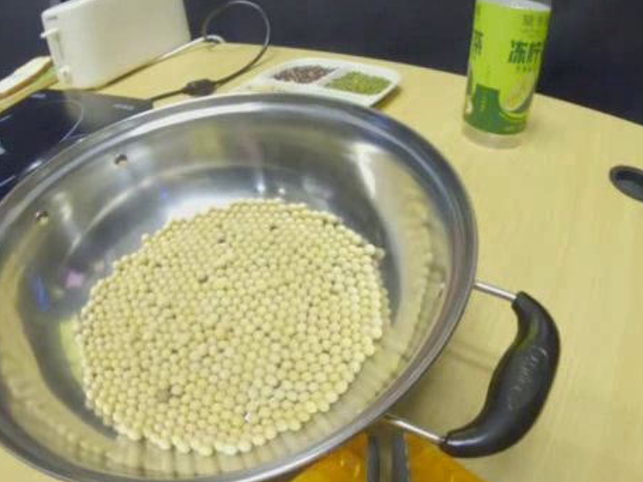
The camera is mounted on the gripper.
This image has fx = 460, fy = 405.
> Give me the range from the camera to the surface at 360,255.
It's about 0.238 m away.
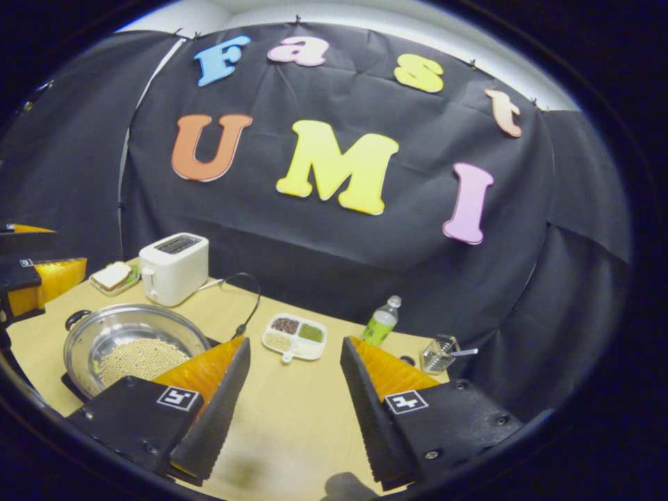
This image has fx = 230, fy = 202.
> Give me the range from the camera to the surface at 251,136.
It's about 0.592 m away.
